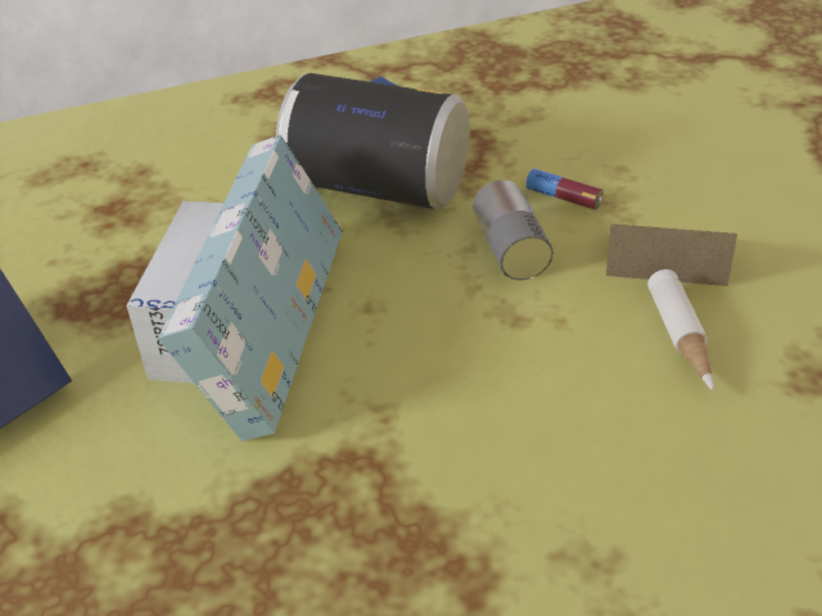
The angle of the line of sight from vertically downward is 49°.
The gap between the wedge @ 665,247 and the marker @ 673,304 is 8 mm.
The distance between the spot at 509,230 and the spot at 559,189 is 82 mm.
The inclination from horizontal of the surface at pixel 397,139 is 51°.
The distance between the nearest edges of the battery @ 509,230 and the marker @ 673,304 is 58 mm.
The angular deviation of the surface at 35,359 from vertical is 34°.
